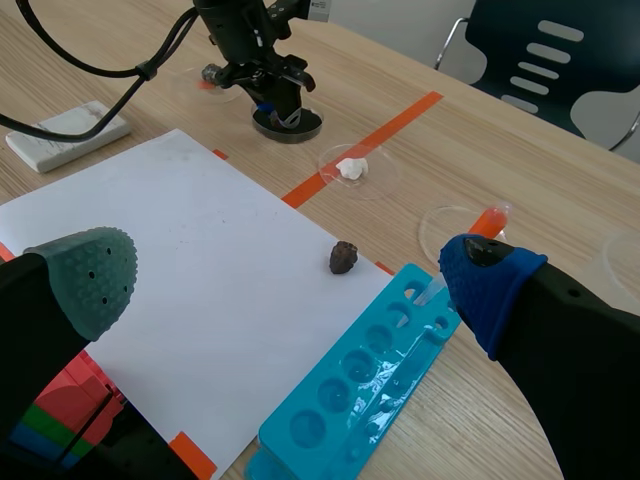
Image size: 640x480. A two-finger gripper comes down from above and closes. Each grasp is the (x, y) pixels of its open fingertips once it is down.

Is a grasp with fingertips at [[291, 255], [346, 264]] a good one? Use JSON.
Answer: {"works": false, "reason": "finger_hits_object"}

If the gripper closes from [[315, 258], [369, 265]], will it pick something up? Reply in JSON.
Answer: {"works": true}

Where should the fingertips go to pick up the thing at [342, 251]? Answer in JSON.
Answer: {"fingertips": [[317, 260], [366, 264]]}

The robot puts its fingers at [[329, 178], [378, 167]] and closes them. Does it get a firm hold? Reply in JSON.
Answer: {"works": true}

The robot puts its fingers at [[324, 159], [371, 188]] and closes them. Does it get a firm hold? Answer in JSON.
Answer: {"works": true}

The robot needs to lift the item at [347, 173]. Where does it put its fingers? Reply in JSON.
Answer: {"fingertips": [[332, 188], [372, 156]]}

